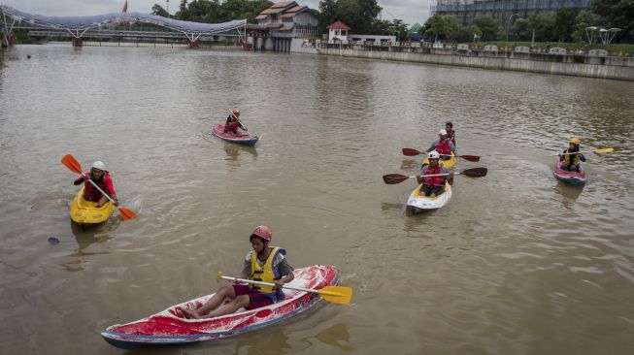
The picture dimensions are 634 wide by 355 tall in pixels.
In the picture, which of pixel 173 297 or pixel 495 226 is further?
pixel 495 226

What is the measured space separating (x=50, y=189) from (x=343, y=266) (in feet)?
28.4

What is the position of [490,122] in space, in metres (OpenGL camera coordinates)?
(9.64, 3.04, -26.53)

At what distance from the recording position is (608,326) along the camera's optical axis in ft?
26.7

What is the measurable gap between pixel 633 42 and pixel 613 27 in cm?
689

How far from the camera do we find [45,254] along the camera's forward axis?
961 centimetres

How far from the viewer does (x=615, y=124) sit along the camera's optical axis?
27.5 meters

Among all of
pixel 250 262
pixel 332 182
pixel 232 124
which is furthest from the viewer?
pixel 232 124

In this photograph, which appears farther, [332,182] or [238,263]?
[332,182]

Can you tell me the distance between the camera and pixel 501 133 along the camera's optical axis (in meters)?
23.6

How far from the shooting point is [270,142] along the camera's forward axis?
20.0 meters

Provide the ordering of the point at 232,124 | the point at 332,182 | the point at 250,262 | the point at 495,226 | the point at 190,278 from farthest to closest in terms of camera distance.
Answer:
the point at 232,124
the point at 332,182
the point at 495,226
the point at 190,278
the point at 250,262

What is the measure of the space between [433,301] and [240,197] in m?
6.63

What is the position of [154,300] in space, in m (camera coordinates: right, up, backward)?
(-2.81, -2.13, -8.30)

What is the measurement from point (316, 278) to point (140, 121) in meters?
17.2

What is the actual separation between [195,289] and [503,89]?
4042 centimetres

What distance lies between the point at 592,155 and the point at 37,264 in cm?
2000

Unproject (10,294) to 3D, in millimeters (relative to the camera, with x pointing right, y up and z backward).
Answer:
(-5259, -2005, -8195)

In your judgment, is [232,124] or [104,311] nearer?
[104,311]

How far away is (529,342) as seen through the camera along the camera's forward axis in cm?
766

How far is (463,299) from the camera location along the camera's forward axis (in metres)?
8.78

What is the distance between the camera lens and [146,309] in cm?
801

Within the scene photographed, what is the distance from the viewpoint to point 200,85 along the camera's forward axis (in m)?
38.1
